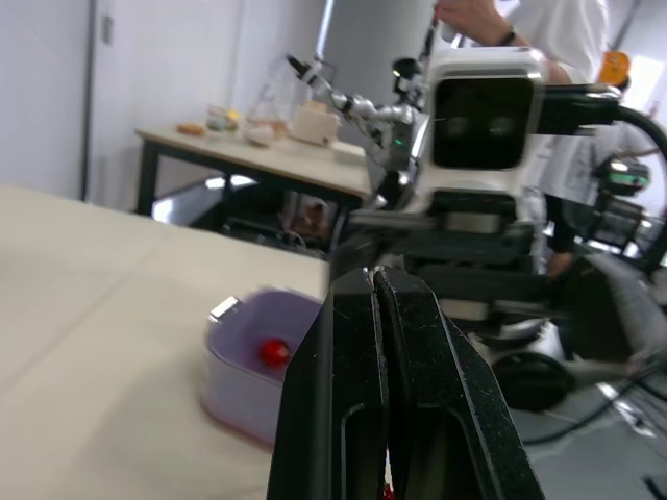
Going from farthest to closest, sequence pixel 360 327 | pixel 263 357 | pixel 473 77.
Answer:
pixel 263 357 → pixel 473 77 → pixel 360 327

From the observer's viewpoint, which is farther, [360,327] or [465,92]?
[465,92]

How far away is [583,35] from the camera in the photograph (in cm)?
93.1

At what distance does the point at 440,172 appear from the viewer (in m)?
0.17

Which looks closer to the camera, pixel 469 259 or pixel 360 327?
pixel 360 327

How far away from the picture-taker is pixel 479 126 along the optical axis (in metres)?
0.16

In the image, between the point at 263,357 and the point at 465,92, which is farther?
the point at 263,357

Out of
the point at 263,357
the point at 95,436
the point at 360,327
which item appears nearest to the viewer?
the point at 360,327

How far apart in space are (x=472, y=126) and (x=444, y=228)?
0.138ft

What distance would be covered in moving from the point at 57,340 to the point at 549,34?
110.4cm

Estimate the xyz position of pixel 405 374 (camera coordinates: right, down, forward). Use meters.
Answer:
(0.010, 0.019, 0.060)

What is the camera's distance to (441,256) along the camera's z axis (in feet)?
0.52

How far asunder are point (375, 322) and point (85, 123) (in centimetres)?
123.9

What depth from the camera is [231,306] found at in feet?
1.23

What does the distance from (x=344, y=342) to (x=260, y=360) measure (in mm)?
368

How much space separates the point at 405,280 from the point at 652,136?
142mm

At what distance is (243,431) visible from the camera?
33.9cm

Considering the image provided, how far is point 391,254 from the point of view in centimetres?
16.2

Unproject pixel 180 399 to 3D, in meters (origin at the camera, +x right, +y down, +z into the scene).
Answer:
(-0.136, 0.133, 0.358)

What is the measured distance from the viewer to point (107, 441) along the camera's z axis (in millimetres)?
307

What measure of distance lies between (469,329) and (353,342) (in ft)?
0.38

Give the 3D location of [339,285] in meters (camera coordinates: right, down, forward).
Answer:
(0.001, 0.007, 0.080)

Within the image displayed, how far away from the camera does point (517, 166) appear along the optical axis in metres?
0.16
